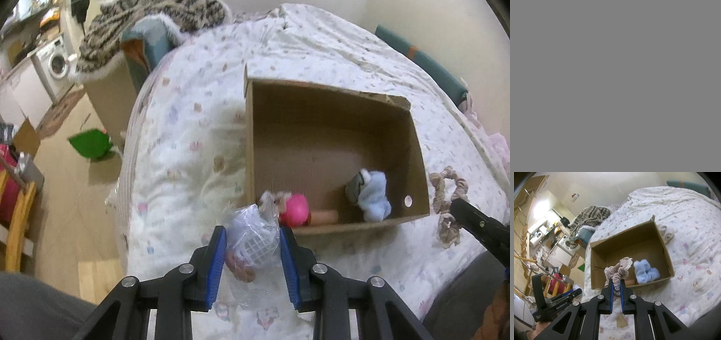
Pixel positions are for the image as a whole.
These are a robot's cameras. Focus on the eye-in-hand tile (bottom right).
Query: Give me the depth of the spot at pixel <593, 203>. Write numbers in words.
Result: One thousand three hundred twenty-two millimetres
Query: Give me the depth of the spot at pixel <581, 229>. Write numbers in words.
Result: Six hundred fifty-eight millimetres
Query: Give me the depth of the box at <630, 244>. Write numbers in words.
Result: Three hundred forty-six millimetres
Query: Give me the depth of the rolled white cloth at <667, 232>. Write numbers in words.
Result: Two hundred seventy-two millimetres
Query: Give me the depth of the spot at pixel <613, 196>. Write numbers in words.
Result: One thousand two hundred twenty-two millimetres
Query: Give me the depth of the spot at pixel <655, 238>. Write numbers in words.
Result: Three hundred one millimetres
